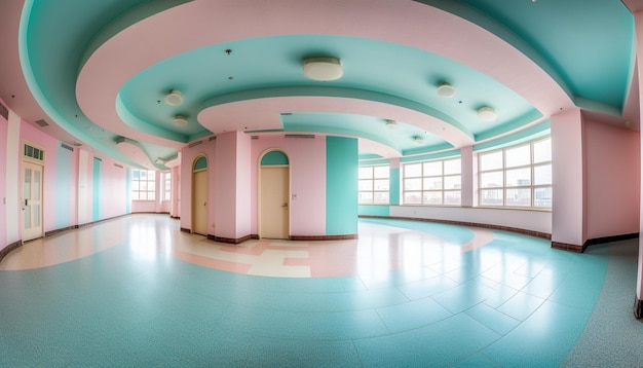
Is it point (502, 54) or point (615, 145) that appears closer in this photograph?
point (502, 54)

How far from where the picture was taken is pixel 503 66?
303 centimetres

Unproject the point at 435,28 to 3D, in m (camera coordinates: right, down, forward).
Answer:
(1.15, -1.57, 2.40)

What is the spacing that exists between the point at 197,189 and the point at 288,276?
5.43 m

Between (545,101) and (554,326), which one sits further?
(545,101)

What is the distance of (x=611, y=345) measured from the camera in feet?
5.82

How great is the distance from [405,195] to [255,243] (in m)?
7.35

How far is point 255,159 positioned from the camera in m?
6.39

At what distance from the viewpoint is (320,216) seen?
20.6ft

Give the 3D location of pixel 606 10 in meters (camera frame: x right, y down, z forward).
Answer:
(2.87, -1.74, 2.39)

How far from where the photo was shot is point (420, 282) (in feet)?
9.84

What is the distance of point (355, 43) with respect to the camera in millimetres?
3014

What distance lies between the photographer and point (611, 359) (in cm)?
164

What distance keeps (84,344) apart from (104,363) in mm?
362

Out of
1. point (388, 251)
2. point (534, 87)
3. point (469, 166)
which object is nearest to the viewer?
point (534, 87)

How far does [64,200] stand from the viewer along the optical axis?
7215 millimetres

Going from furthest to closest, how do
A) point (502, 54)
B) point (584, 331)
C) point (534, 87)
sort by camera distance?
point (534, 87), point (502, 54), point (584, 331)

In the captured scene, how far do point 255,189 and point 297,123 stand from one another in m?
2.07

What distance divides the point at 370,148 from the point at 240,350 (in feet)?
24.6

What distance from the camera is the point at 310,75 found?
10.8ft

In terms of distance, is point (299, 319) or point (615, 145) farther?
point (615, 145)

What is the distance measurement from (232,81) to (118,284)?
10.5 feet

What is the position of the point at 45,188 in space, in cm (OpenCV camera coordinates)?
(-733, 12, 632)
